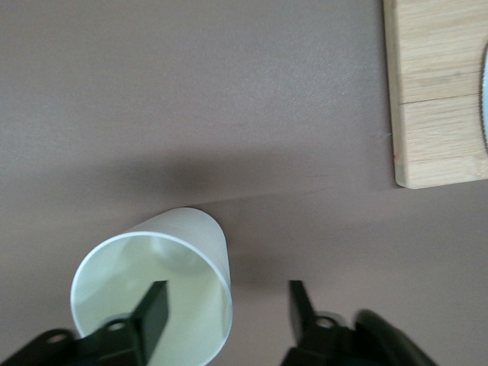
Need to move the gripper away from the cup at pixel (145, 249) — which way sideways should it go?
right
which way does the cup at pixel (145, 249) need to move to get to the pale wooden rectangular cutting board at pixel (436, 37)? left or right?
right
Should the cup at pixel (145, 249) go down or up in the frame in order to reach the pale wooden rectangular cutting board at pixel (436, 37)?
up
